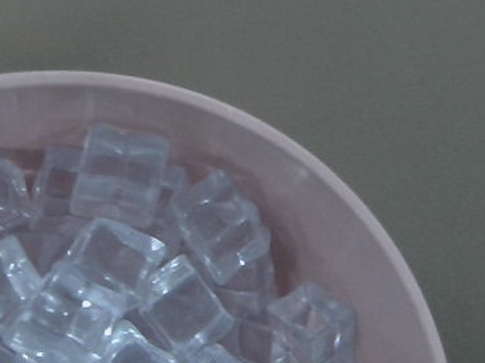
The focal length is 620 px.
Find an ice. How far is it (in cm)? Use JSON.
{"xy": [121, 167], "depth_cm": 18.3}
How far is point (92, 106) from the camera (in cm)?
16.8
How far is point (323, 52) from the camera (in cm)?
26.8
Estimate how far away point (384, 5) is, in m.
0.278
